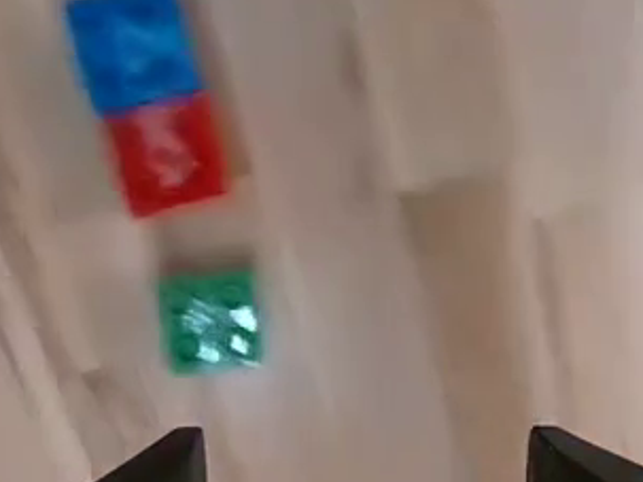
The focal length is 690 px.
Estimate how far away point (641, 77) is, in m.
0.230
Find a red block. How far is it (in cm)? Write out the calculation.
Pixel: (164, 141)
Edge pixels: (154, 105), (182, 205)
Apparent size = sqrt((182 - 154)^2 + (205 - 105)^2) = 104 px
Actual size: about 3.0 cm
Distance from the camera = focal length * actual size / apparent size = 690 * 3.0 / 104 = 19.9 cm
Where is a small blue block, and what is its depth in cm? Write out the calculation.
Pixel: (128, 26)
Edge pixels: (80, 61), (186, 31)
Apparent size = sqrt((186 - 80)^2 + (61 - 31)^2) = 110 px
Actual size: about 3.2 cm
Distance from the camera = focal length * actual size / apparent size = 690 * 3.2 / 110 = 20.1 cm
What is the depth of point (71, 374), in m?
0.243
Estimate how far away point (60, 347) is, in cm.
24.0
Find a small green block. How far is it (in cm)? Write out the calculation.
Pixel: (206, 302)
Edge pixels: (162, 326), (260, 318)
Apparent size = sqrt((260 - 162)^2 + (326 - 318)^2) = 98 px
Actual size: about 3.1 cm
Distance from the camera = focal length * actual size / apparent size = 690 * 3.1 / 98 = 21.8 cm
